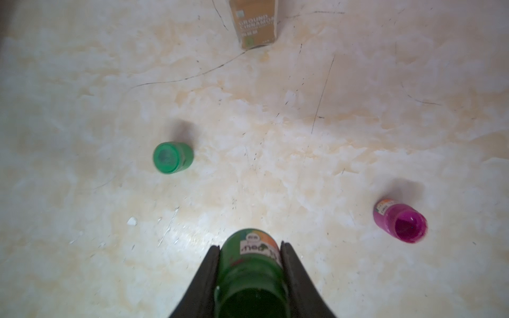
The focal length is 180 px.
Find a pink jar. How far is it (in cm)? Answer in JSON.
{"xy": [396, 217], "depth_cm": 17.2}
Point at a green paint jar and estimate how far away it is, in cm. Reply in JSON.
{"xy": [251, 289], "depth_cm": 6.3}
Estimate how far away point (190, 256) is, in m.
0.23
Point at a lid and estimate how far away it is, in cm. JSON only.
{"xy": [167, 156], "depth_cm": 19.4}
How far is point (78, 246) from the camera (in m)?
0.25
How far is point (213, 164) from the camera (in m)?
0.22
